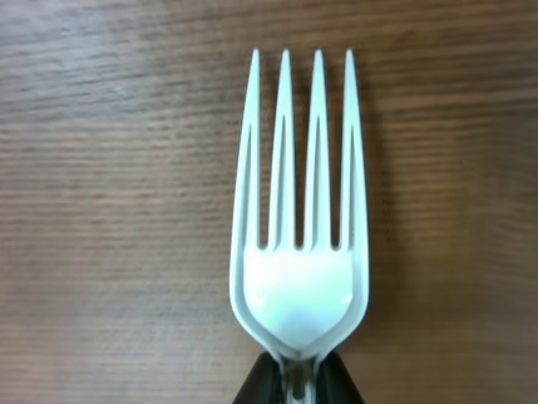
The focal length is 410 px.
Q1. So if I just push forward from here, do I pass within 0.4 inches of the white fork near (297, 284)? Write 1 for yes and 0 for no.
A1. 0

